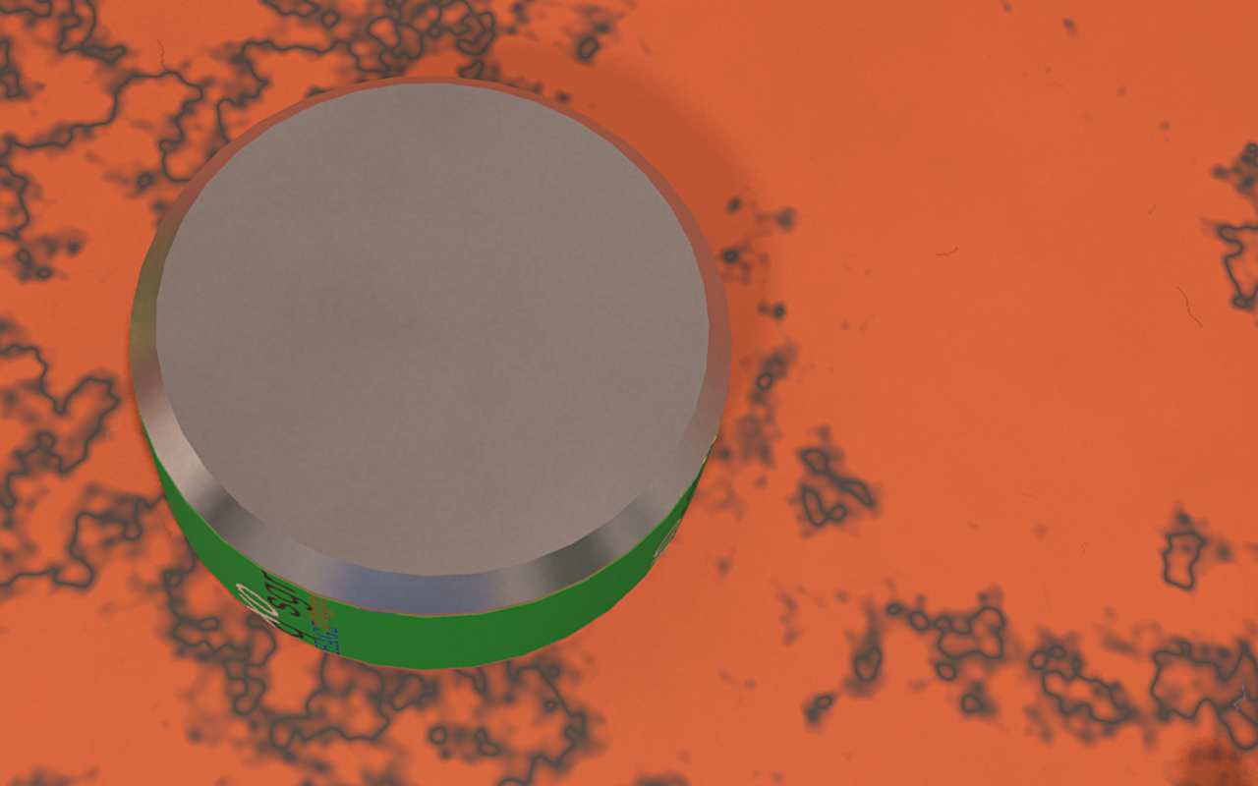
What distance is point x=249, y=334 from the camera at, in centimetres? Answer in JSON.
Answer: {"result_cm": 25.7}
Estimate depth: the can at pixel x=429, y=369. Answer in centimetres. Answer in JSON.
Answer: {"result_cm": 25.8}
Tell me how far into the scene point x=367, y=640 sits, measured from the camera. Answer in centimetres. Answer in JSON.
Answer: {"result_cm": 26.0}
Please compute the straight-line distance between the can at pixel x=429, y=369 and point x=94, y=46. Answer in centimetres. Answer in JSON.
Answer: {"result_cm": 10.0}
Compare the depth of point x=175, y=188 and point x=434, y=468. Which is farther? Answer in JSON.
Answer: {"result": "point x=175, y=188"}
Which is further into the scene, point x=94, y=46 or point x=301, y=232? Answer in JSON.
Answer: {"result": "point x=94, y=46"}
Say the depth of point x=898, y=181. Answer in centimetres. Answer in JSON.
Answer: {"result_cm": 32.1}
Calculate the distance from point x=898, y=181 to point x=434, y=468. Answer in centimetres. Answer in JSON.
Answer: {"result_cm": 11.0}
